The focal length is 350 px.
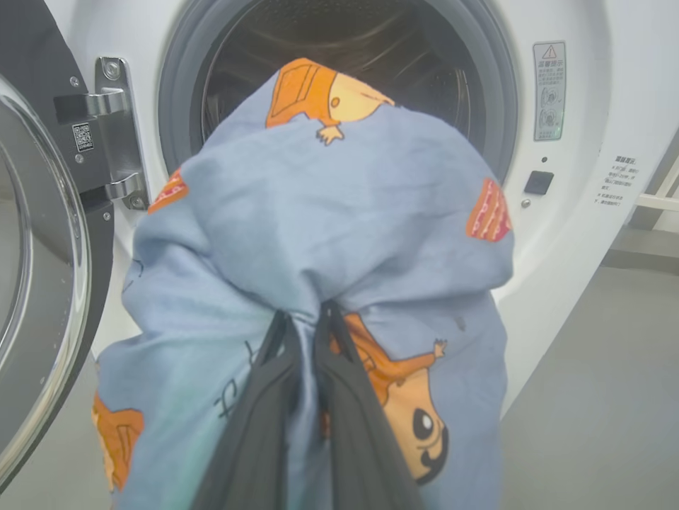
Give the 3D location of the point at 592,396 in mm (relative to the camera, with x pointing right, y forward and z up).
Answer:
(495, 694, -277)

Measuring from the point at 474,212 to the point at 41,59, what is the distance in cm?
26.7

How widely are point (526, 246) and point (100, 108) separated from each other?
15.99 inches

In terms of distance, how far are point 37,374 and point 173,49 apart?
246 millimetres

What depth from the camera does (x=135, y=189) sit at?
30.6 cm

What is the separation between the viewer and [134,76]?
0.264 metres

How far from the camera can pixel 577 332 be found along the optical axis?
2.824 ft

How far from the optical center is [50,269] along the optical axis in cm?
19.6

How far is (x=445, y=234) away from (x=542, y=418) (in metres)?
0.696

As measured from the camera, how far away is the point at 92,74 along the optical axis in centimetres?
25.3

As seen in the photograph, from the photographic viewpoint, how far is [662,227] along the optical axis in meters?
1.355

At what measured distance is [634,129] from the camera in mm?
290

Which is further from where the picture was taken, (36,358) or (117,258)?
(117,258)

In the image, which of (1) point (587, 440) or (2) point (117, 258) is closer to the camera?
(2) point (117, 258)

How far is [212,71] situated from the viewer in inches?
10.99

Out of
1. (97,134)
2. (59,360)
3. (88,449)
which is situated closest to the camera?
(59,360)

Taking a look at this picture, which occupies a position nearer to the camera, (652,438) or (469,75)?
(469,75)

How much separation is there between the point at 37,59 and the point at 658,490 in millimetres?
910

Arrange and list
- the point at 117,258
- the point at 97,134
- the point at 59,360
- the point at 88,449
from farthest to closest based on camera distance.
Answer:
the point at 88,449 → the point at 117,258 → the point at 97,134 → the point at 59,360

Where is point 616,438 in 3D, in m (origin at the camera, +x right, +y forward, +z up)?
(0.486, 0.617, -0.321)

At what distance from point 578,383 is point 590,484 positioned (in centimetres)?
22.4

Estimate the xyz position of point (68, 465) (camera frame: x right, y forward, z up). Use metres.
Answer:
(-0.380, 0.450, -0.297)

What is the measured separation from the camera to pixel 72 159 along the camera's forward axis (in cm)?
23.1
